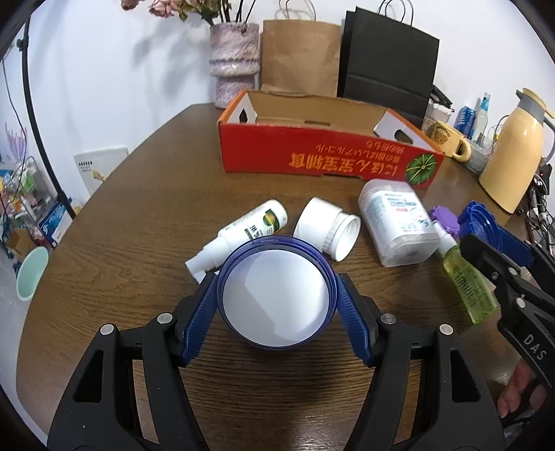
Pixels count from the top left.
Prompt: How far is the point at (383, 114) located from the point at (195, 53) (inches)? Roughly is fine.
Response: 22 in.

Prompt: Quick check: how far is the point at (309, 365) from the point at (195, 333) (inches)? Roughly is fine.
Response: 3 in.

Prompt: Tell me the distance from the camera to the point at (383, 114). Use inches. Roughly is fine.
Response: 16 in.

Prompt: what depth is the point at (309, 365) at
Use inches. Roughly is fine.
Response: 5 in.

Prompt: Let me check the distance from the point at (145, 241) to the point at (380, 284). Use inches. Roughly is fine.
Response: 9 in.

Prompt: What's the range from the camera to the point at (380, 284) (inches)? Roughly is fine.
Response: 7 in.

